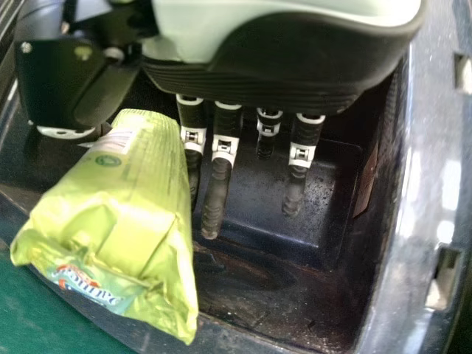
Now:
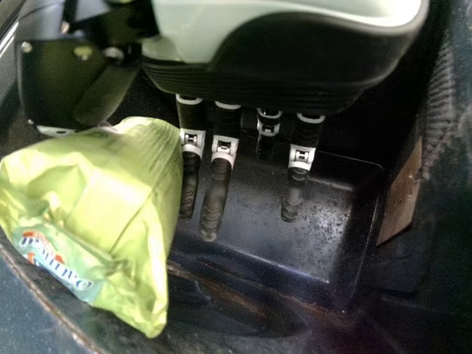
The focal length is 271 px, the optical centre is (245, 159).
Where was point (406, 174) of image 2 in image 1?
[370, 165]
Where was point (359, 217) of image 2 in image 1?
[342, 191]
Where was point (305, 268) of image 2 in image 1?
[298, 236]
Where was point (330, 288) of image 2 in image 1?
[319, 252]
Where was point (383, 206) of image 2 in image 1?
[358, 185]
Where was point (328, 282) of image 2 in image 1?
[318, 246]
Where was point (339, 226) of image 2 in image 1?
[325, 199]
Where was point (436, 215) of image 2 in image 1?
[376, 207]
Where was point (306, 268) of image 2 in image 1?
[299, 235]
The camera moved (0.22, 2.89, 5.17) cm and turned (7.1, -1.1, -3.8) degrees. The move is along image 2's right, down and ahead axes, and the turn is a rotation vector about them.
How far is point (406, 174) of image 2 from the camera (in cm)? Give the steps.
In image 1: (370, 165)
Lens distortion: too large to triangulate
Estimated depth: about 16.2 cm
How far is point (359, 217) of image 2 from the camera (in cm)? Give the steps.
In image 1: (342, 191)
Lens distortion: too large to triangulate
Estimated depth: about 29.8 cm
